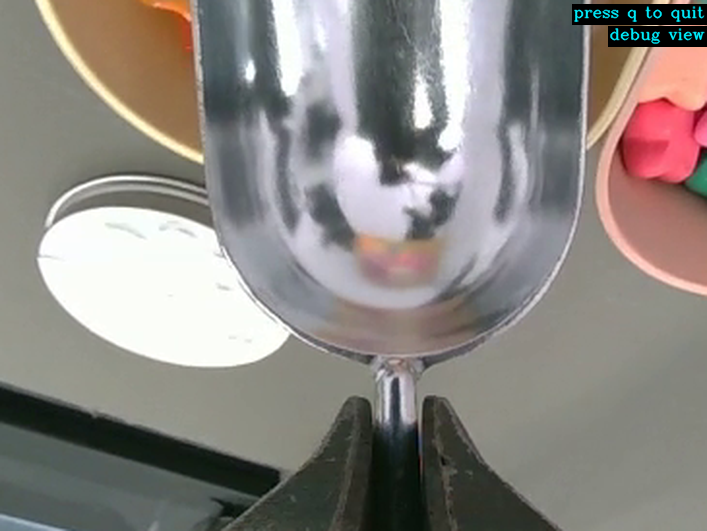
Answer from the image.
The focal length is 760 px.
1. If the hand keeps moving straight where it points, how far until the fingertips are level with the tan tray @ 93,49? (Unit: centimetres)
4.5 cm
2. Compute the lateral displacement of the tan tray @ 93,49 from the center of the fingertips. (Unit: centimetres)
left: 5.6 cm
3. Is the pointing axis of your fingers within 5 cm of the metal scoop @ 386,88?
no
